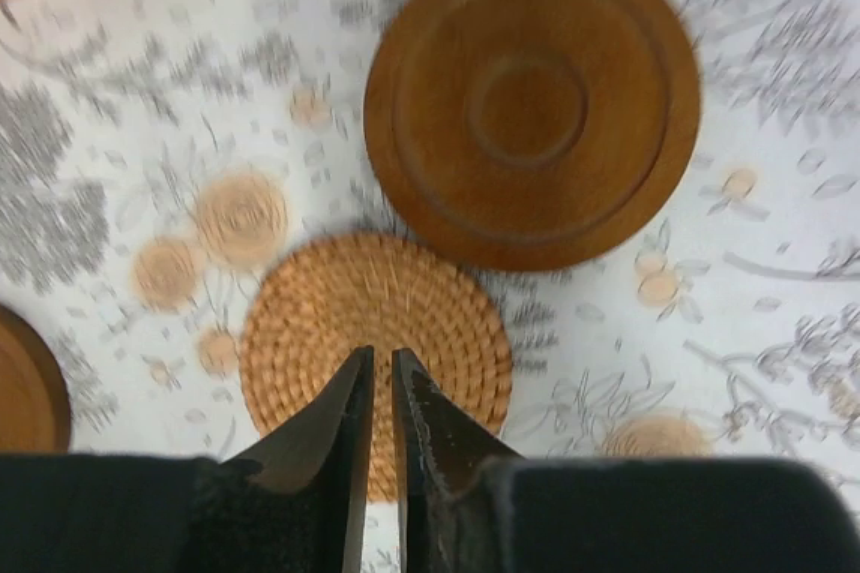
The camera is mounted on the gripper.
Say whether the arm needs to shift left or right to align with the tan woven coaster at pixel <351, 290>.
left

Teleop check — nudging the hand 43 mm forward, would it still be short of the dark brown disc at pixel <535, 83>?
yes

remaining fingertip advance to the tan woven coaster at pixel <351, 290>?
60 mm

Exercise: find the lateral displacement from the fingertips to the dark brown disc at pixel <535, 83>.
50 mm to the right

